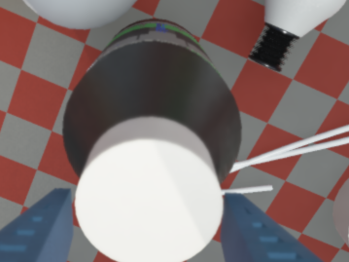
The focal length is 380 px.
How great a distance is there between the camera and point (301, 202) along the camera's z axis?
22.3 centimetres

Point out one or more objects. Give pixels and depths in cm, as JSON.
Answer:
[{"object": "bottle", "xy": [151, 156], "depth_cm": 7.4}]

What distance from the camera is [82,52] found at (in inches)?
7.32

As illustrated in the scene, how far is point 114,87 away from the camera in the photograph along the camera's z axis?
0.312 ft

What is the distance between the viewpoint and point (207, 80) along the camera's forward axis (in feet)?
0.335

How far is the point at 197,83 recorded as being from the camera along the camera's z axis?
99 millimetres

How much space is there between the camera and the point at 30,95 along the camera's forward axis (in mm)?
193

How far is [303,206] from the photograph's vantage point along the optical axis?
22.4 cm

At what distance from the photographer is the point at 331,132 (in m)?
0.205
